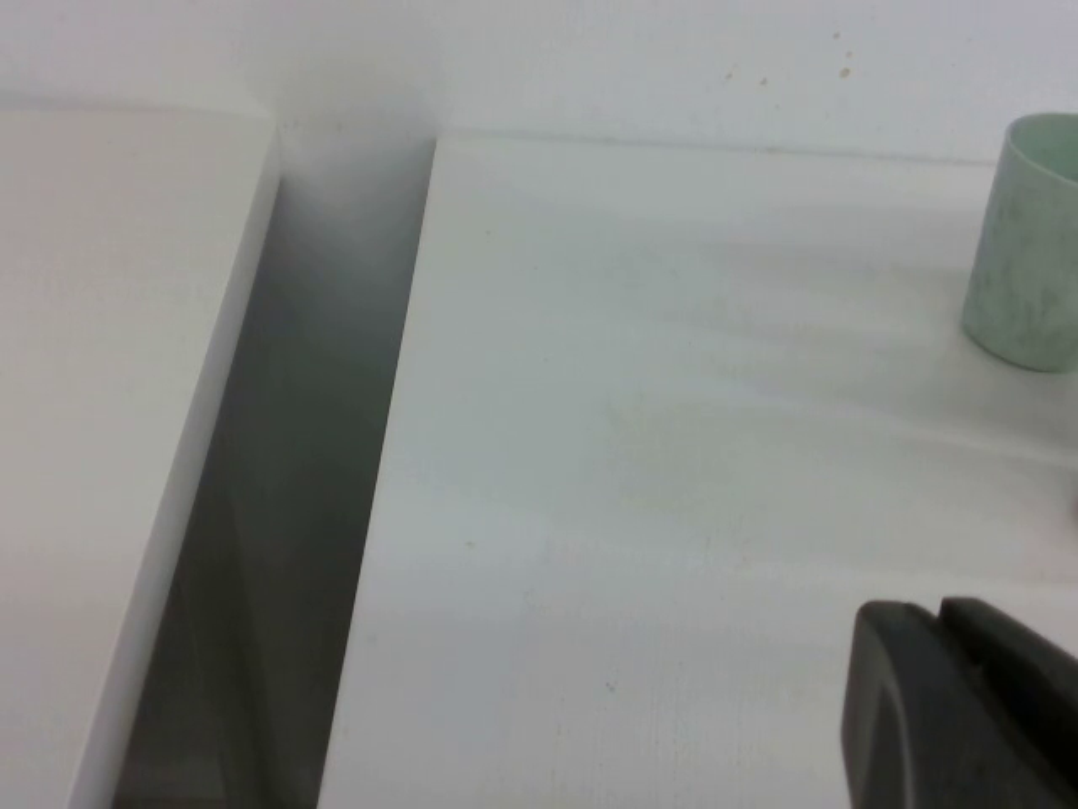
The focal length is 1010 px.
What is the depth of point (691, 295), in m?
0.454
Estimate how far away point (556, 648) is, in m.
0.297
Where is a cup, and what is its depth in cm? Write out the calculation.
Pixel: (1019, 312)
Endpoints: (1019, 118), (1019, 364)
Size in the image = 364 - 118 = 246 px
Actual size ≈ 9.9 cm
Depth = focal length · actual size / size in the image = 1010 · 9.9 / 246 = 40.6 cm
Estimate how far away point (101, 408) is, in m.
0.367
